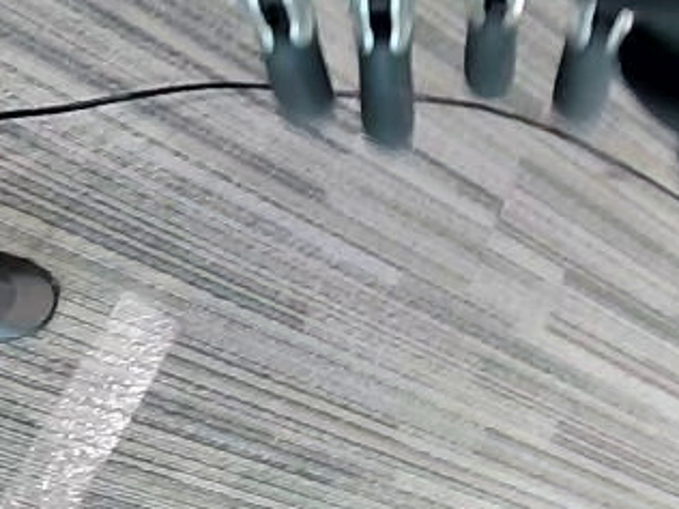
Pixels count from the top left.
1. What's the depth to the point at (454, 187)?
0.714 m
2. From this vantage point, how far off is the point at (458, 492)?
0.731 m
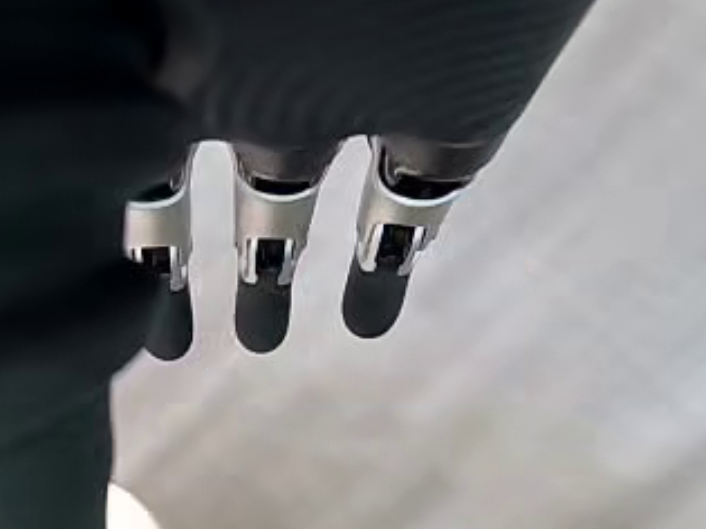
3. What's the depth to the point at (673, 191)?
0.687 m
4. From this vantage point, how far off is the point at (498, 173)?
0.808 m
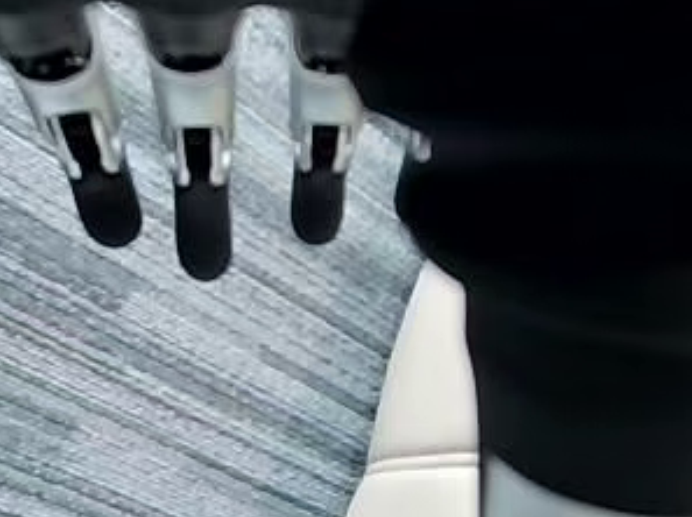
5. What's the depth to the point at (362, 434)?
0.548 m
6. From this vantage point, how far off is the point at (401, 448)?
0.438 m
